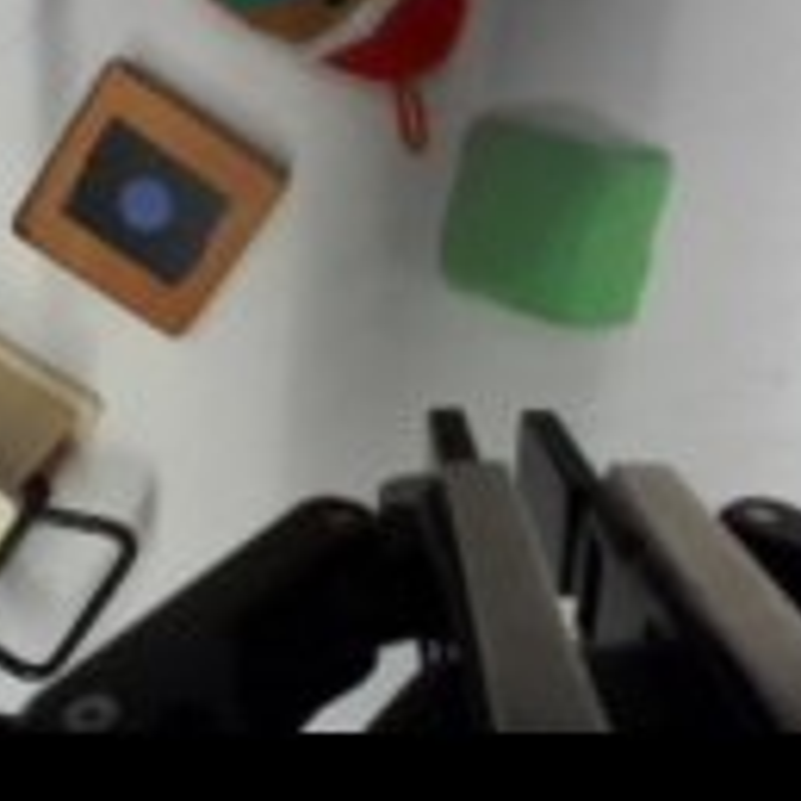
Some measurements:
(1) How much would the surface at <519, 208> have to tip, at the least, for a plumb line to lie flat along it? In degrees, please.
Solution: 61 deg.
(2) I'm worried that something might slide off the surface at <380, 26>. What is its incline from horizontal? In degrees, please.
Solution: 30 deg.
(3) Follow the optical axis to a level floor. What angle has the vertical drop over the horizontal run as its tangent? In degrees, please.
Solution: 69 deg.
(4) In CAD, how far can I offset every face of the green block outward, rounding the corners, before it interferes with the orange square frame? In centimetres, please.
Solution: 7.5 cm.
